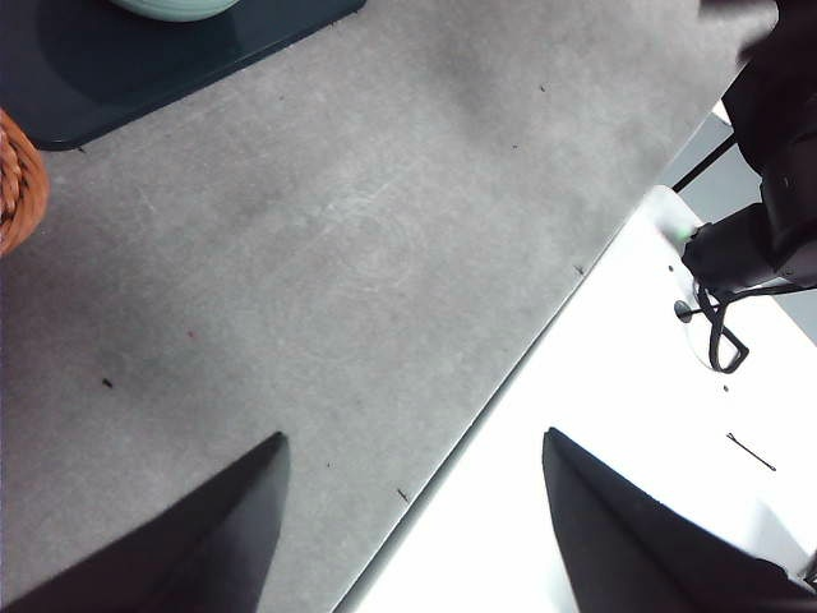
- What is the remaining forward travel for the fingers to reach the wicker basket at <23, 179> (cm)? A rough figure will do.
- 12 centimetres.
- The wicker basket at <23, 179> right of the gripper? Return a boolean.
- False
